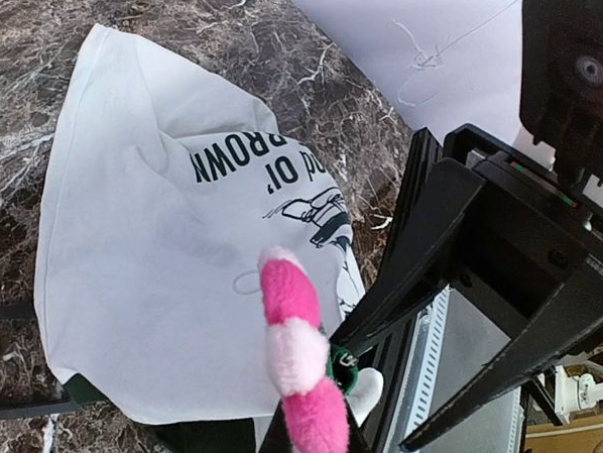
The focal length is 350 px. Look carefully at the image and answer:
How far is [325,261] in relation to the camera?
0.26 m

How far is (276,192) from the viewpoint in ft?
0.93

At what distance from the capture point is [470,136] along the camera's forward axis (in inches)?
5.03

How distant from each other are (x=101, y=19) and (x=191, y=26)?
4.49 inches

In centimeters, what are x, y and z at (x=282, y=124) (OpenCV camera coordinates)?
(-2.2, -12.1, 40.0)

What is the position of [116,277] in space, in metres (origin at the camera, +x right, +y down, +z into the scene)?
(-0.124, 0.034, 0.207)

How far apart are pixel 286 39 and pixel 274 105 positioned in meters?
0.16

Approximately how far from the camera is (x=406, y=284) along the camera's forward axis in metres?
0.11

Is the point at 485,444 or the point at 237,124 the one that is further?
the point at 485,444

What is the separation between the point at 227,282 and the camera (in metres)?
0.22

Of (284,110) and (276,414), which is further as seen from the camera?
(284,110)

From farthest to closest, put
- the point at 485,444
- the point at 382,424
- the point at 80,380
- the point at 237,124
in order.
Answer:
the point at 485,444
the point at 382,424
the point at 237,124
the point at 80,380

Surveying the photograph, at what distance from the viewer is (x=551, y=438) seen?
1.70m

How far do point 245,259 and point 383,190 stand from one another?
0.999 ft

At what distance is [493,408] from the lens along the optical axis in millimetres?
510

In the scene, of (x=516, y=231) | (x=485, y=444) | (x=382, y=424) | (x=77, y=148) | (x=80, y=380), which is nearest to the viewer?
(x=516, y=231)

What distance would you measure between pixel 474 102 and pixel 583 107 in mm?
675

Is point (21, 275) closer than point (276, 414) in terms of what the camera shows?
No

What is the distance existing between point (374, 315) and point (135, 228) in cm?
19.3

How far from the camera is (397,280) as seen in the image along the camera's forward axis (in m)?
0.11

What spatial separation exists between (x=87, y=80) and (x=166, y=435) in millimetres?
290

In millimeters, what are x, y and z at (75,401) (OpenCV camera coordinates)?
(-138, 106, 161)

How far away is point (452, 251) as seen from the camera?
0.14 m
